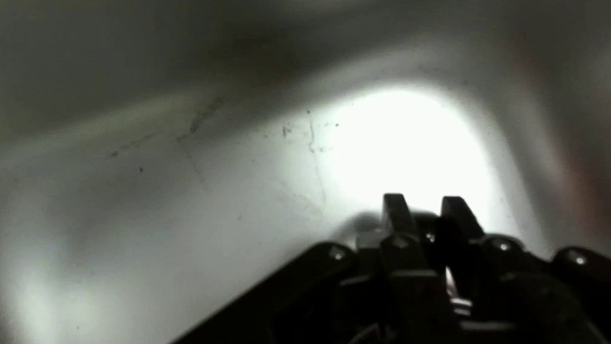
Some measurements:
**Question:** I need to know if point (267, 249) is closer than 47 cm to the camera. (yes/no)
**Answer:** Yes

**Question:** I need to know if point (308, 23) is closer than 50 cm to the camera. (yes/no)
**Answer:** Yes

**Question:** I need to know if point (105, 310) is closer than 57 cm to the camera. (yes/no)
**Answer:** Yes

**Question:** I need to know if point (190, 277) is closer than 30 cm to the camera. (yes/no)
**Answer:** Yes

**Question:** I need to know if point (150, 167) is closer than 10 cm to the camera. (yes/no)
**Answer:** No

